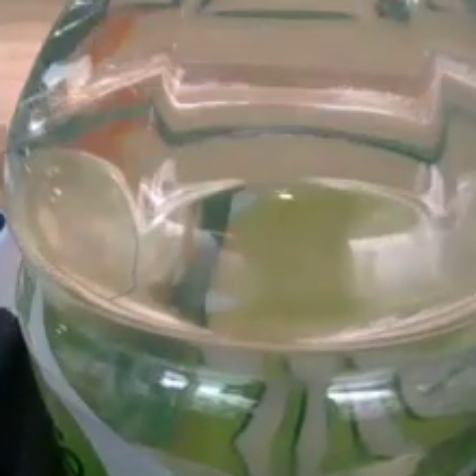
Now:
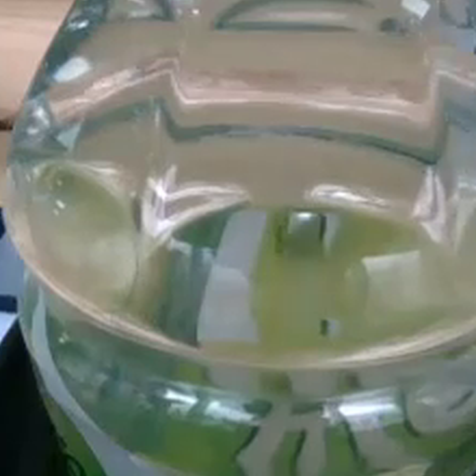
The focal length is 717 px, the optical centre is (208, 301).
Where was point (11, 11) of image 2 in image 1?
out of view
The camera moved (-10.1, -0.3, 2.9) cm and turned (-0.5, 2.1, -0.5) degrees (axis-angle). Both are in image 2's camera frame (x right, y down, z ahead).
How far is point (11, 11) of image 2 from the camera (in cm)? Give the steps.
Match in image 1: out of view, so can't triangulate
Depth ≈ 64.7 cm
